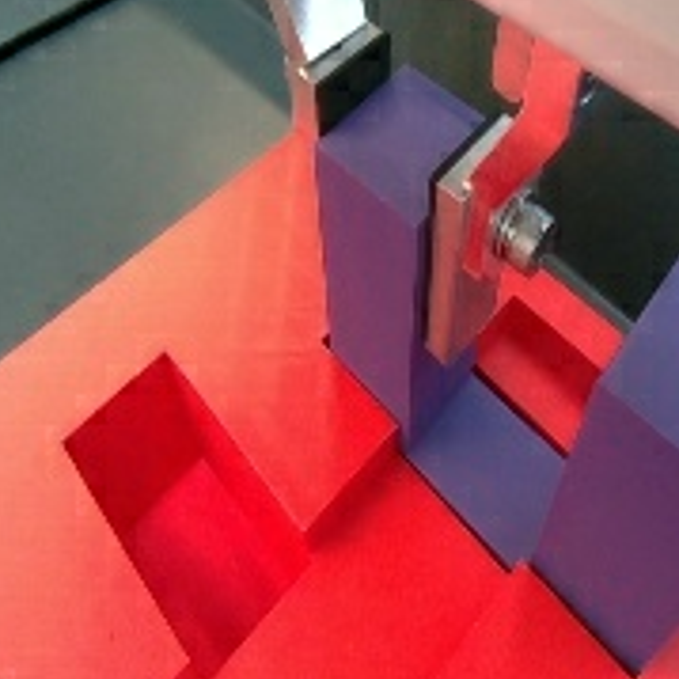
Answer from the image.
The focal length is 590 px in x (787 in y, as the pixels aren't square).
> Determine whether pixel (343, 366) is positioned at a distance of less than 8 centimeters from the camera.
no
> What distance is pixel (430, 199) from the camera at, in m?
around 0.120 meters
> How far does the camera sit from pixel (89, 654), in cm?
around 13.3 centimeters
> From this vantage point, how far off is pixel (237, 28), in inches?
around 14.1 inches
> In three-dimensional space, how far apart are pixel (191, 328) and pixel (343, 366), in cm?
around 4.7 centimeters
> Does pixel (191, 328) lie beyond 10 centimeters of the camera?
yes
